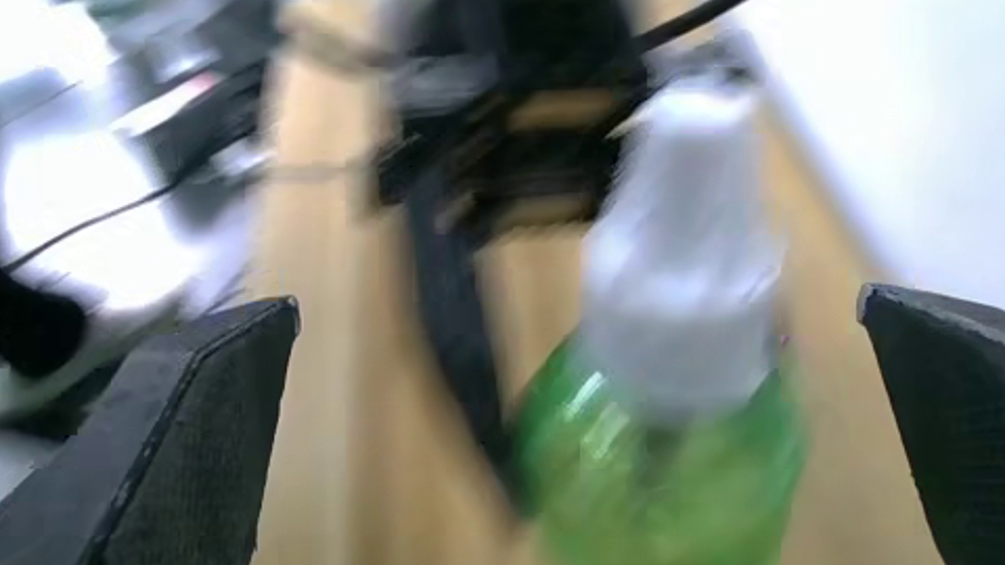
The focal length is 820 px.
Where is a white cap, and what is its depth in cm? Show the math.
Position in the image: (683, 260)
Endpoints: (586, 244), (780, 255)
Apparent size = sqrt((780 - 586)**2 + (255 - 244)**2) = 194 px
Real size ~ 2.6 cm
Distance = focal length * real size / apparent size = 820 * 2.6 / 194 = 11.0 cm
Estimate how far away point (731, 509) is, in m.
0.123
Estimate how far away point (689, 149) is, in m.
0.094
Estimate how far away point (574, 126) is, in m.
0.183
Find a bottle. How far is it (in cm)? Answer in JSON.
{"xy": [660, 438], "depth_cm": 12.1}
